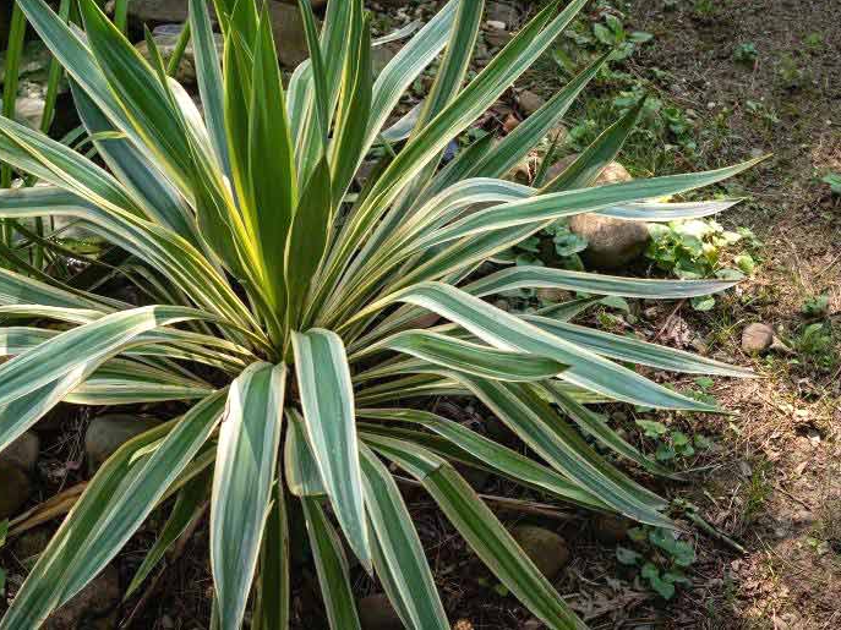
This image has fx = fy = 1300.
1. For a 0.088 meters opening, is the small weed seen at (703, 252) narrow enough? Answer in JSON.
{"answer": false}
